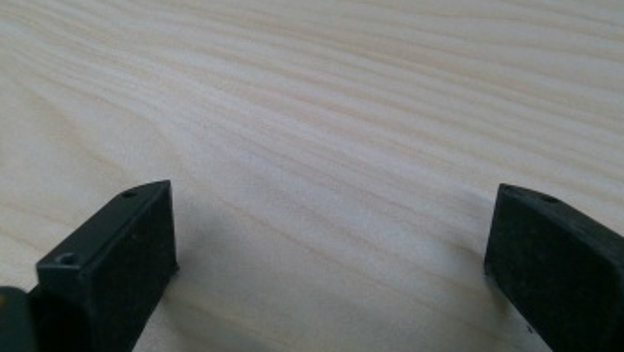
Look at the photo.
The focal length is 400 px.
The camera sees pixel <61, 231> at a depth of 10 centimetres.
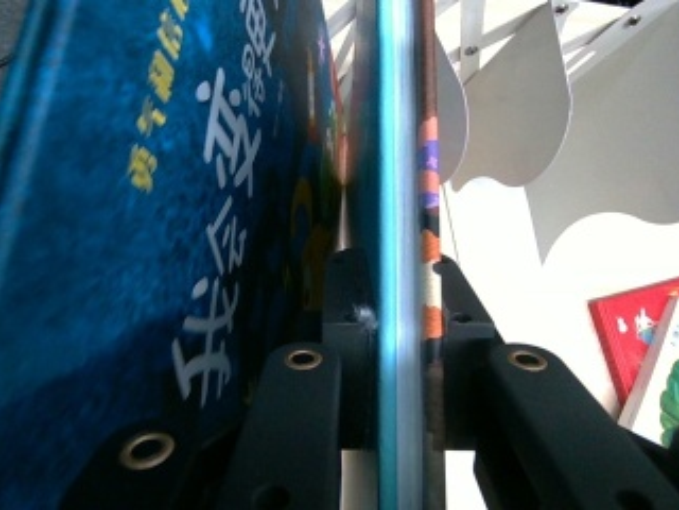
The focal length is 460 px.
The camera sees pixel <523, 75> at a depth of 29 centimetres.
